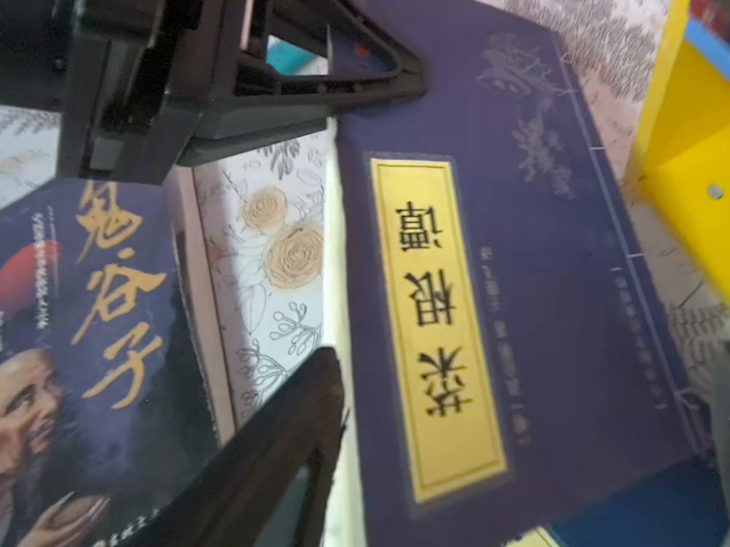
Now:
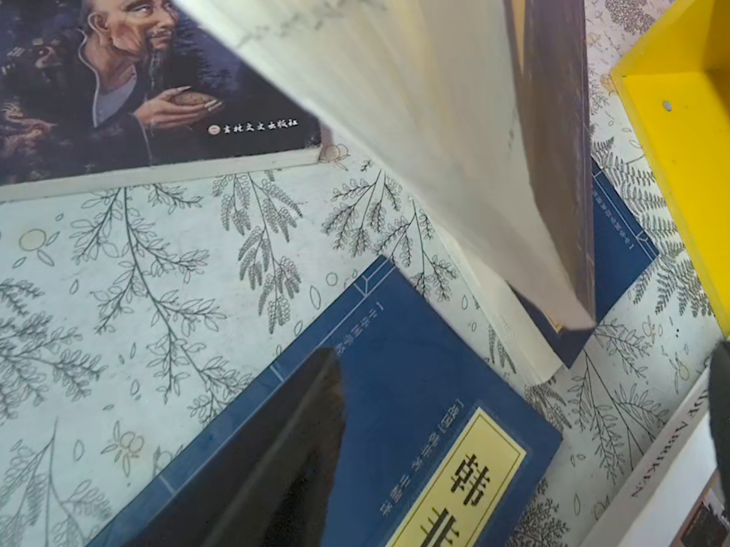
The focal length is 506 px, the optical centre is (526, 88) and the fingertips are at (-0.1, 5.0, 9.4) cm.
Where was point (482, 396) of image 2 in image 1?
out of view
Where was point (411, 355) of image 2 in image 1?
out of view
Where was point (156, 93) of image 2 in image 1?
[32, 522]
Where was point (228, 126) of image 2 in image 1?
[115, 535]
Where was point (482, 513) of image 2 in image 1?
out of view
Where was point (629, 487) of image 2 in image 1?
out of view
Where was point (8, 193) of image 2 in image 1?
out of view
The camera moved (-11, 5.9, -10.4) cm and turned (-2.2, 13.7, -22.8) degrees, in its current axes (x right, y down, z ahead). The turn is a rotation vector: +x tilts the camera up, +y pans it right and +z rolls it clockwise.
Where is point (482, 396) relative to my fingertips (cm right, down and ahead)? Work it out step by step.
In image 1: out of view, so can't triangulate
Estimated depth ~ 25.6 cm
Right of the camera ~ -2.2 cm
Down from the camera ~ 14.6 cm
From the fingertips = (right, down, depth) - fingertips = (-2.2, 14.6, 25.6) - (-0.1, 5.0, 9.4) = (-2.1, 9.6, 16.2) cm
If I closed now, would that point be between the fingertips? no
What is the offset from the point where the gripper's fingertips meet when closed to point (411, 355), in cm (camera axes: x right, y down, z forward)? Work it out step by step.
In image 1: out of view, so can't triangulate
Estimated depth ~ 25.6 cm
Right of the camera ~ -5.8 cm
Down from the camera ~ 12.6 cm
From the fingertips = (right, down, depth) - fingertips = (-5.8, 12.6, 25.6) - (-0.1, 5.0, 9.4) = (-5.7, 7.6, 16.2) cm
If I closed now, would that point be between the fingertips? no
